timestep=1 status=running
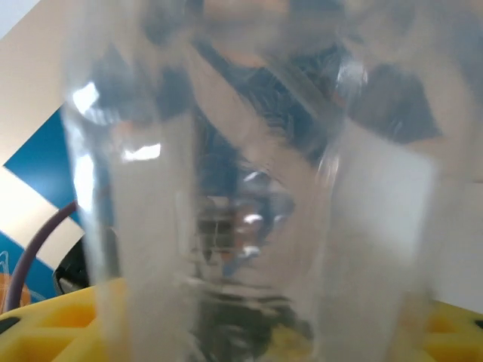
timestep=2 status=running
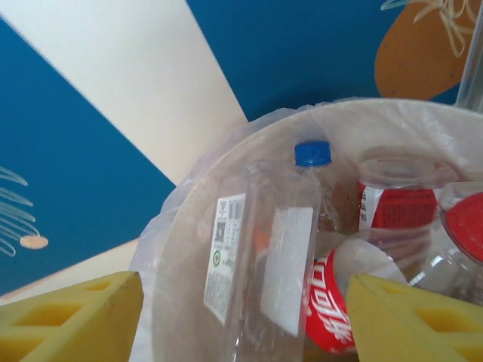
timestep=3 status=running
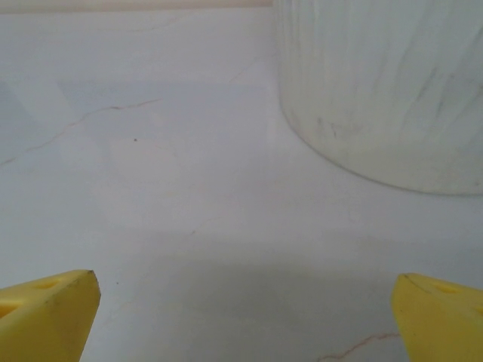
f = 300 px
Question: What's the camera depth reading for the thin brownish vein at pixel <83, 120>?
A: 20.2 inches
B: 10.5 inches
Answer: B: 10.5 inches

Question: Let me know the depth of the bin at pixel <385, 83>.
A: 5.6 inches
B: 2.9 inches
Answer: A: 5.6 inches

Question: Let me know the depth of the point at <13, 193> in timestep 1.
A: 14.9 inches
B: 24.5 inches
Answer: B: 24.5 inches

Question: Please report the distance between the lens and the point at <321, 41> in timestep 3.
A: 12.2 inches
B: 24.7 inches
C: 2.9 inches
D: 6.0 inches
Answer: D: 6.0 inches

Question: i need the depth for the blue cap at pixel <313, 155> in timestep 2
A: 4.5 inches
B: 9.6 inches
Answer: B: 9.6 inches

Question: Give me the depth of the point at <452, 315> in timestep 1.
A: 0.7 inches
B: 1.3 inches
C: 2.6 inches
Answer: C: 2.6 inches

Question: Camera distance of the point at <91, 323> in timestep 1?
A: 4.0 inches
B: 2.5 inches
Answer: B: 2.5 inches

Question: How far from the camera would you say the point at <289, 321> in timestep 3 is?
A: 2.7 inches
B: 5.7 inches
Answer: B: 5.7 inches

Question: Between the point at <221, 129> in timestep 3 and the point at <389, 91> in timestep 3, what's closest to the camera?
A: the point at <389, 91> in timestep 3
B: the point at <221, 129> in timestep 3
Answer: A: the point at <389, 91> in timestep 3

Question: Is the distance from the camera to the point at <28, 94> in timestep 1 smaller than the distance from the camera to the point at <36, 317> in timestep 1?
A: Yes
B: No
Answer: B: No

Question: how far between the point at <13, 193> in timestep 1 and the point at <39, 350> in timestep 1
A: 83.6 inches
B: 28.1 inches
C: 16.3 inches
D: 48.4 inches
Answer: B: 28.1 inches

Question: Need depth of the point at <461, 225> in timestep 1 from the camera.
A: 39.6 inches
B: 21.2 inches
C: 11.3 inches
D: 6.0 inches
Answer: B: 21.2 inches

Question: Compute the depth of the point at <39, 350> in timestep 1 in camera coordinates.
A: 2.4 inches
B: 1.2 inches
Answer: A: 2.4 inches

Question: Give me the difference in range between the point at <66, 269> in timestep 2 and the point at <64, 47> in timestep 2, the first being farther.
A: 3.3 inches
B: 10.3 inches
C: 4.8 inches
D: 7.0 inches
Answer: B: 10.3 inches

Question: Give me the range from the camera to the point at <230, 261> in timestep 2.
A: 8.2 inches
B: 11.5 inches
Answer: A: 8.2 inches

